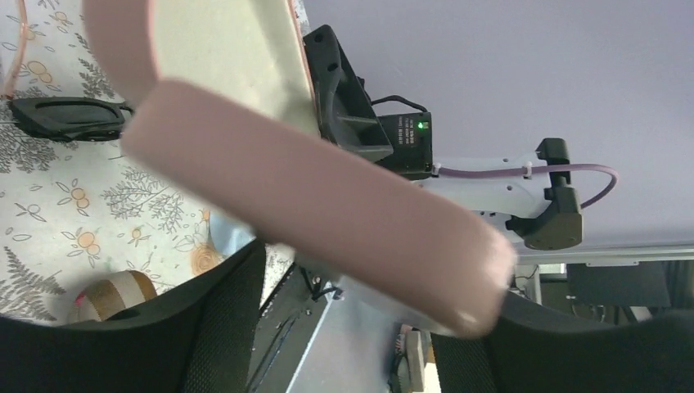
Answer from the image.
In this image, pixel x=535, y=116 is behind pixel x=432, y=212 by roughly 66 cm.
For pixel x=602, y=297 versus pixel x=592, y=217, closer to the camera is pixel x=592, y=217.
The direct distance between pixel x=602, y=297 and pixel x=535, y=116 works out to 80 cm.
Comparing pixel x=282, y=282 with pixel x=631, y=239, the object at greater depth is pixel x=631, y=239.
